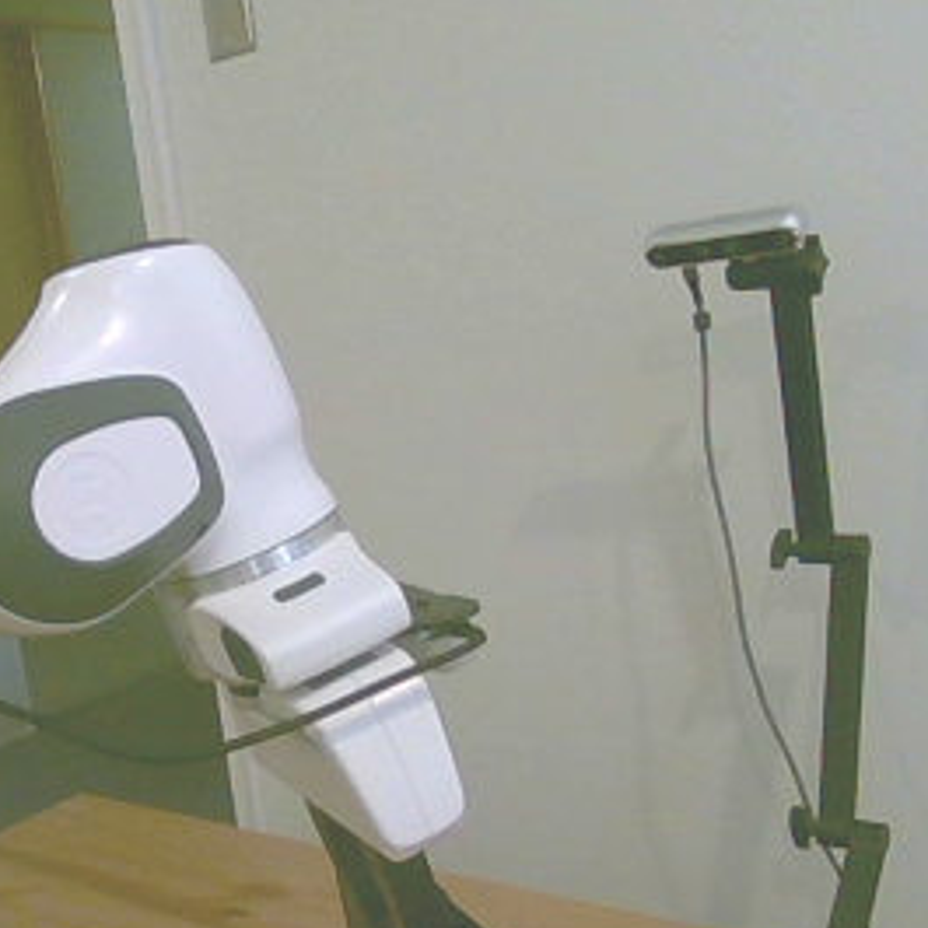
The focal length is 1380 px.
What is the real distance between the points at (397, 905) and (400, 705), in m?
0.113
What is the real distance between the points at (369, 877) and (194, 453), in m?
0.250
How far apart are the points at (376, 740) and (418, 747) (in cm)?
1.7
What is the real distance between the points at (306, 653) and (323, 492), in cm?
8.9
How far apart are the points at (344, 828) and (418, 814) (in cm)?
13.5
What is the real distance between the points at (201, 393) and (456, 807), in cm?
19.0
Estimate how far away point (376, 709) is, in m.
0.527
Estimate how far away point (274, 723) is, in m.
0.627
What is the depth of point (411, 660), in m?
0.536
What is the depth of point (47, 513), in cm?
48.8
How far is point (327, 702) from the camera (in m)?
0.527
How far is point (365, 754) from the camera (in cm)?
52.5
